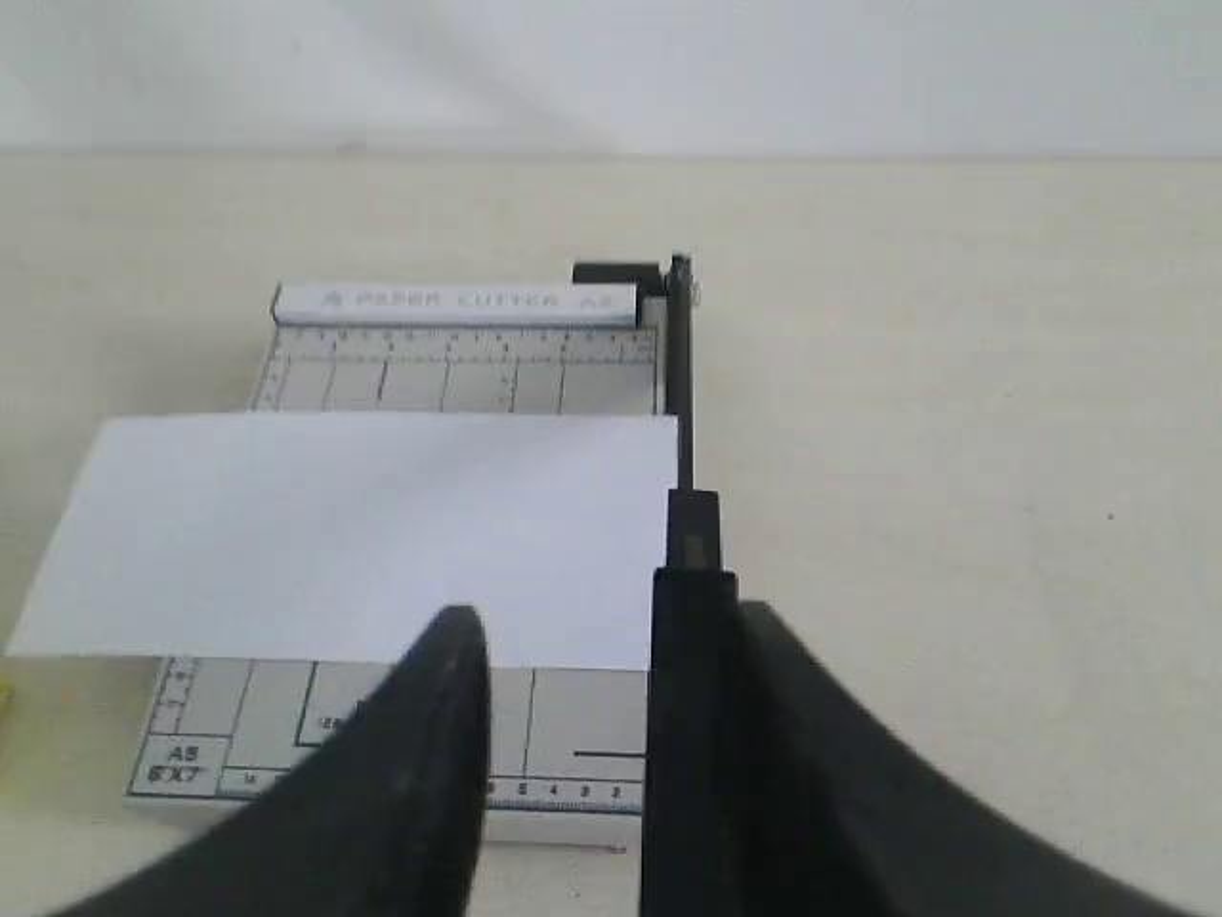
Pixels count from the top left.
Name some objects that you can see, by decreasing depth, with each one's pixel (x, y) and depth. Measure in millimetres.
1. white paper sheet: [266, 535]; 377 mm
2. paper cutter: [568, 747]; 318 mm

